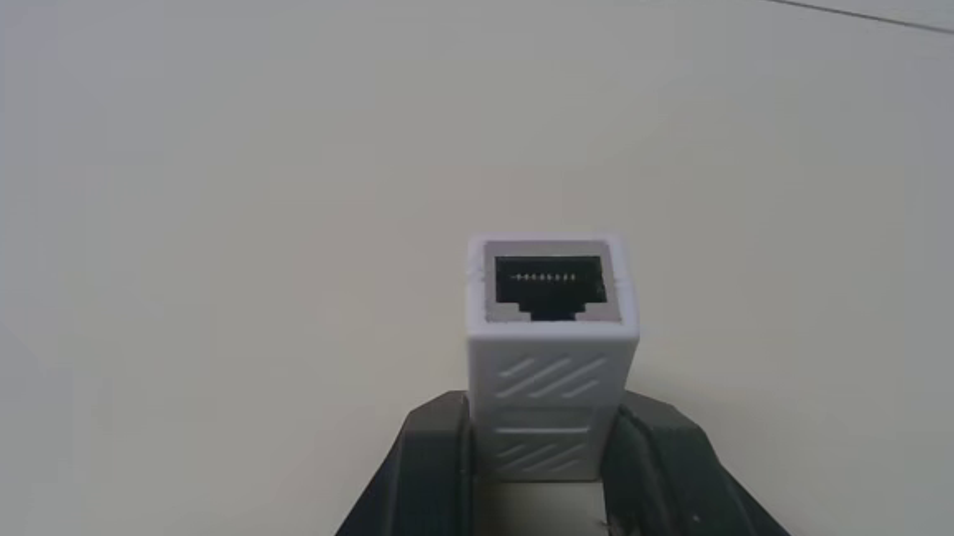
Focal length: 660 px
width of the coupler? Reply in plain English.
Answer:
About 0.8 in across.
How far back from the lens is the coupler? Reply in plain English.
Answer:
Depth: 3.0 in.
